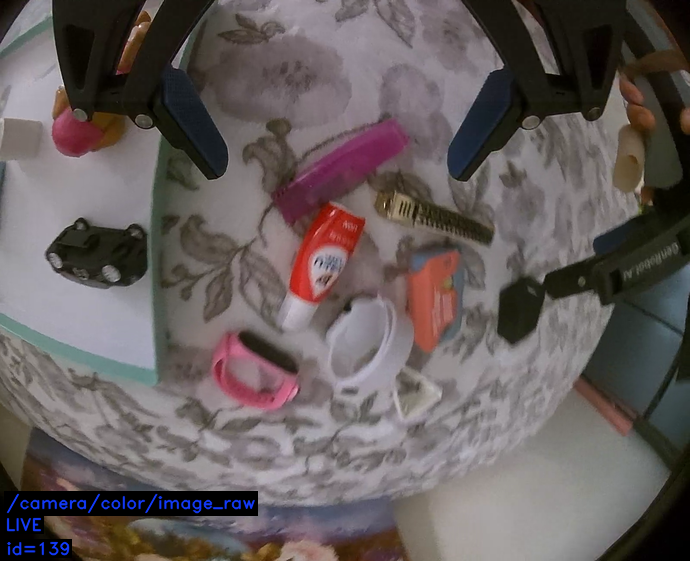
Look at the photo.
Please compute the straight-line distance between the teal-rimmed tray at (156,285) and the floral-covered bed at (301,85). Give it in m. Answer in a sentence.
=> The estimated distance from the floral-covered bed at (301,85) to the teal-rimmed tray at (156,285) is 0.129 metres.
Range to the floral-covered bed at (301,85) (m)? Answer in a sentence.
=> In camera coordinates, the floral-covered bed at (301,85) has a depth of 0.120 metres.
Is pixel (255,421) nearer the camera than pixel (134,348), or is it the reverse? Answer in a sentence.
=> Comparing pixel (255,421) with pixel (134,348), the nearer to the camera is pixel (134,348).
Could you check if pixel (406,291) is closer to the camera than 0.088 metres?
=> no
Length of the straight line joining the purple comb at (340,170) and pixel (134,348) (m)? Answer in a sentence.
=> A straight line from the purple comb at (340,170) to pixel (134,348) would be 0.173 metres long.
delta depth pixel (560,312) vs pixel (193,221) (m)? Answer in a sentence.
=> Relative to pixel (193,221), pixel (560,312) is further back by 0.129 metres.
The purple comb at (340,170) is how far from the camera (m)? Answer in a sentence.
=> The purple comb at (340,170) is at a depth of 0.132 metres.
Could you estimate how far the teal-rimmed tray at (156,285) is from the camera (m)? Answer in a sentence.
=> From where the picture was taken, the teal-rimmed tray at (156,285) is about 0.113 metres away.
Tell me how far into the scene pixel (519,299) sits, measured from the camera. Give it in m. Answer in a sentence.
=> The distance from the camera to pixel (519,299) is 0.183 metres.
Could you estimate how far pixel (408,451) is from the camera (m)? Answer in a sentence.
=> In this image, the depth of pixel (408,451) is roughly 0.252 metres.
